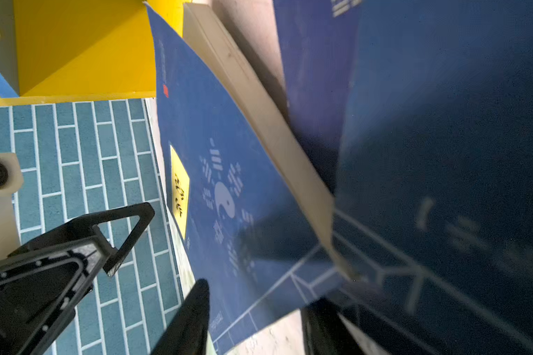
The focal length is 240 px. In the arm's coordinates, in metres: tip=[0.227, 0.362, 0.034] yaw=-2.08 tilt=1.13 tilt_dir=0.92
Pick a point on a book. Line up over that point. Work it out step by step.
Book: at (249, 198)
Spot straight below the gripper: (265, 283)
Error right in the image ≈ -0.007 m
Error up in the image ≈ 0.034 m
Image right, in the arm's axes = (cos(yaw), sin(yaw)) = (cos(-2.08), sin(-2.08)) = (-0.487, -0.873)
Image up, in the arm's axes = (-sin(yaw), cos(yaw)) = (0.873, -0.487)
Move = error right × image right + error up × image up = -0.007 × (-0.487, -0.873) + 0.034 × (0.873, -0.487) = (0.033, -0.010) m
Goal = tip + move = (0.227, 0.362) + (0.033, -0.010) = (0.260, 0.352) m
Length of the move = √(0.033² + (-0.010)²) = 0.034 m
Lined up before the move (within 0.02 m)? 0.034 ≥ 0.02, so no
